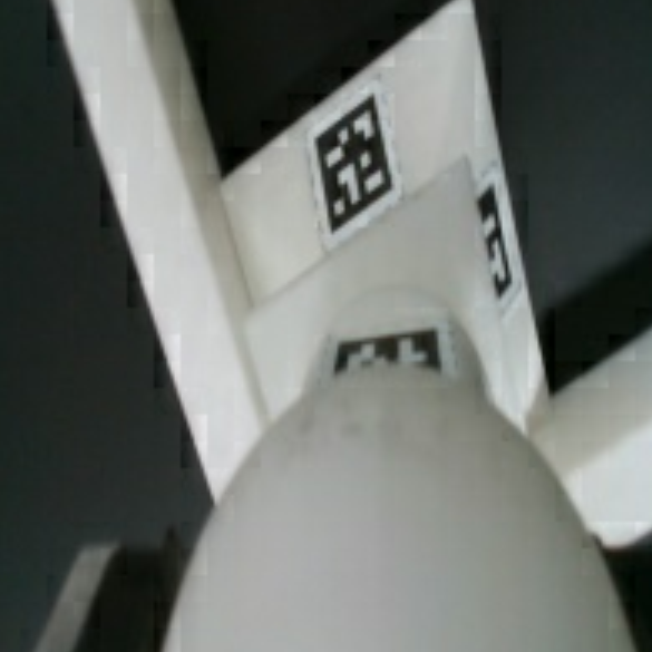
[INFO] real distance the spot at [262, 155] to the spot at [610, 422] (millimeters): 121
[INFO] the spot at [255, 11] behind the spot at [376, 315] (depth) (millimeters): 57
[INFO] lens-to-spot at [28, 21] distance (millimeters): 179
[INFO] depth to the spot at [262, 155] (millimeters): 175
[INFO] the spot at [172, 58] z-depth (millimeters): 163
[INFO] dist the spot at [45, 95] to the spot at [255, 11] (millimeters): 75
